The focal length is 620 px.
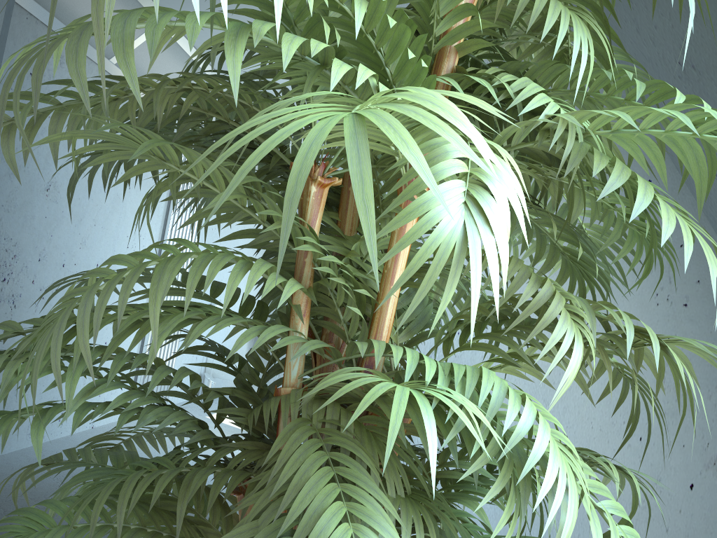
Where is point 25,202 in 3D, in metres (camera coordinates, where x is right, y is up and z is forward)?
(-1.08, 0.22, 2.02)

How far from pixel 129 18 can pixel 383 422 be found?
44cm

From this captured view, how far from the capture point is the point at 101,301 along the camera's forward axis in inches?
22.6

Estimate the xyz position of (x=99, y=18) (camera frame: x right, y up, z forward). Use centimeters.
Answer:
(-14, 14, 34)

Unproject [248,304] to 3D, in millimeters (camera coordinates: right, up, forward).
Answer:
(-140, -45, 794)

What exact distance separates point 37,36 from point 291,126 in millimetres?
2178

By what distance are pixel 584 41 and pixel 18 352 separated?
67cm

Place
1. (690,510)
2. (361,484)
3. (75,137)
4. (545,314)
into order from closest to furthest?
(361,484) < (545,314) < (75,137) < (690,510)

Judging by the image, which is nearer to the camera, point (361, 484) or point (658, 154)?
point (361, 484)

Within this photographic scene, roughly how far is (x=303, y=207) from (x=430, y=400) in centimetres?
26

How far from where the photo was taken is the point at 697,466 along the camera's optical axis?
1.67 m

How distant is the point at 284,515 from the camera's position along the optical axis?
0.56 meters

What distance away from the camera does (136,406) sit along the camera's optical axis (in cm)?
68

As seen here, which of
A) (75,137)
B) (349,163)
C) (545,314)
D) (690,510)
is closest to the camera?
(349,163)

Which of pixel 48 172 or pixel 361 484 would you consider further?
pixel 48 172

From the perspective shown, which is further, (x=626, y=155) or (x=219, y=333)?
(x=219, y=333)

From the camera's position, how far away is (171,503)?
71cm

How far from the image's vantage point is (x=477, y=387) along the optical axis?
0.67 meters

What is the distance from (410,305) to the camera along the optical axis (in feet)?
1.39

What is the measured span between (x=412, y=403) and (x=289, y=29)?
16.0 inches

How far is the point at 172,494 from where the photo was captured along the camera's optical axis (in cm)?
74

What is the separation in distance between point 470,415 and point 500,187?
9.2 inches

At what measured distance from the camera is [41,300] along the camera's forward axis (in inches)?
77.9
